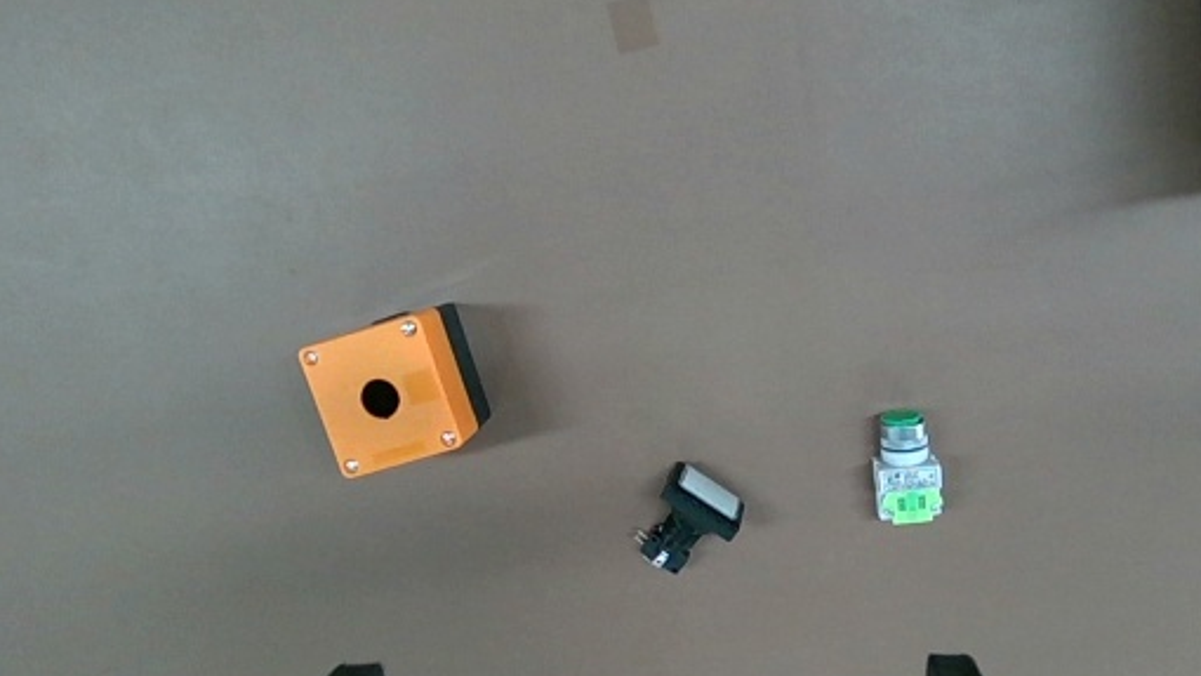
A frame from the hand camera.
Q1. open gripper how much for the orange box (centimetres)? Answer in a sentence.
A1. That'd be about 8.7 centimetres.

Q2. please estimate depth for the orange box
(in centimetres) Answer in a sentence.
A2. I'd estimate 49.6 centimetres.

